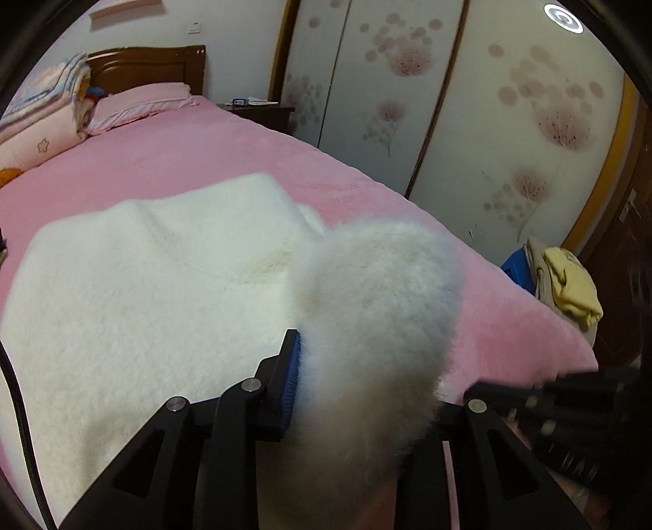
pink bed pixel: (195, 162)
